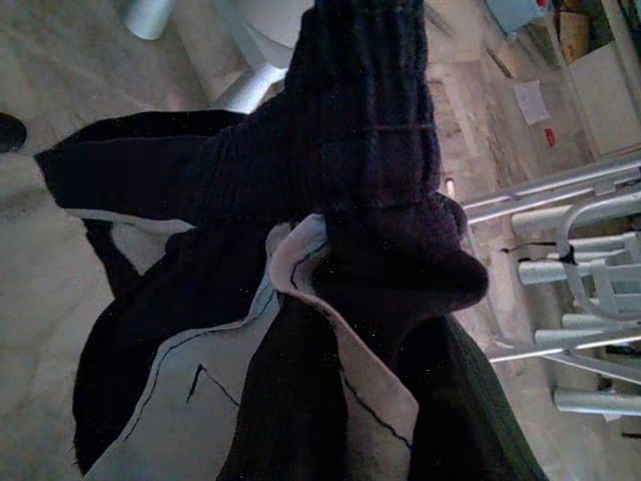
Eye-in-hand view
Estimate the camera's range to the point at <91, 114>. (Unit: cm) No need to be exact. about 77 centimetres
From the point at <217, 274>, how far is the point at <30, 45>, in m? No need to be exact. about 0.87 metres
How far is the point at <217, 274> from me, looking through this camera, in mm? about 111 millimetres
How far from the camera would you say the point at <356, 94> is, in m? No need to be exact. about 0.06 metres
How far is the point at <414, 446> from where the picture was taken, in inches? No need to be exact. about 2 inches
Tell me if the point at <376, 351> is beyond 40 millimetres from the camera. yes
